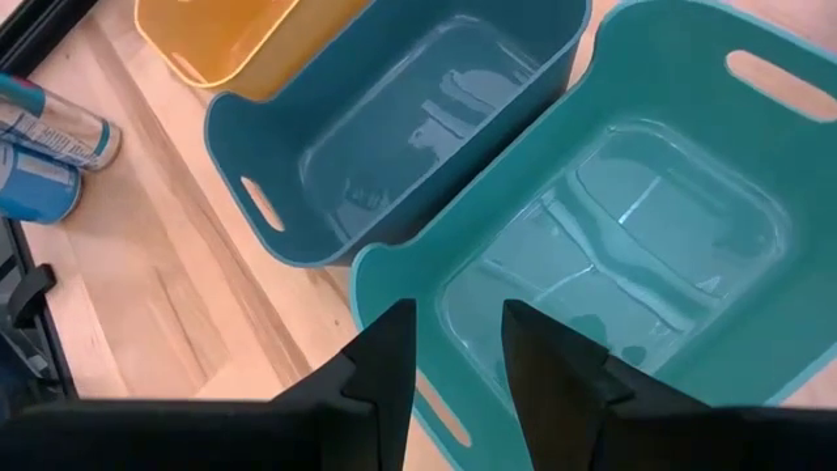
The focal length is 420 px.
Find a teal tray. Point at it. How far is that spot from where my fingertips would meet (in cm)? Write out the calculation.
Where the fingertips would meet: at (461, 311), depth: about 10.9 cm
Teal tray: at (646, 220), depth: about 23.1 cm
Forward = object depth - fingertip depth = 23.1 - 10.9 = 12.2 cm
Right of the fingertips: about 11.4 cm
Down from the fingertips: about -2.9 cm
Straight-line distance = sqrt(forward^2 + right^2 + down^2) = sqrt(12.2^2 + 11.4^2 + (-2.9)^2) = 16.9 cm
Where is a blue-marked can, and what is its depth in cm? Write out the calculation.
Pixel: (39, 181)
Edges: (29, 220), (42, 156)
Apparent size = sqrt((42 - 29)^2 + (220 - 156)^2) = 65 px
Real size: about 6.0 cm
Distance from the camera = focal length * real size / apparent size = 420 * 6.0 / 65 = 38.8 cm
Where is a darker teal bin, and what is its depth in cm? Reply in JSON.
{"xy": [440, 72], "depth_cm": 30.0}
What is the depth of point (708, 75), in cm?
19.3
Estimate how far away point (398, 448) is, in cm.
7.6
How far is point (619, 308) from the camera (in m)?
0.225
